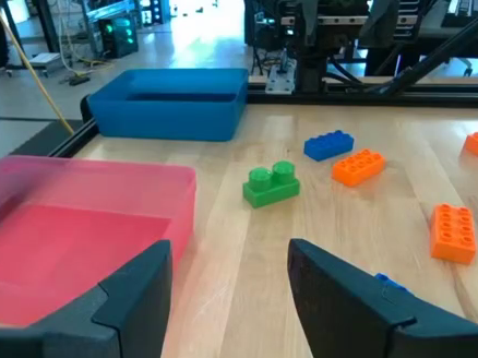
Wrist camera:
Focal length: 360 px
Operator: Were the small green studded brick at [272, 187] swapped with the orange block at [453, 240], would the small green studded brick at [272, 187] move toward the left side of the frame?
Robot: no
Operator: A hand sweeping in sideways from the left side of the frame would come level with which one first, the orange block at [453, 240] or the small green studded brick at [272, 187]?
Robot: the small green studded brick
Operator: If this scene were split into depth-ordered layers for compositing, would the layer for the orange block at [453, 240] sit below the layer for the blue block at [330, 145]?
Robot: no
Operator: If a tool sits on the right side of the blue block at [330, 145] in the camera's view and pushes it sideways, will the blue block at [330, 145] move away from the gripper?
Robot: no
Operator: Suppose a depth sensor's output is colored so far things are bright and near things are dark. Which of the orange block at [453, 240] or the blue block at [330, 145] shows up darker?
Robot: the orange block
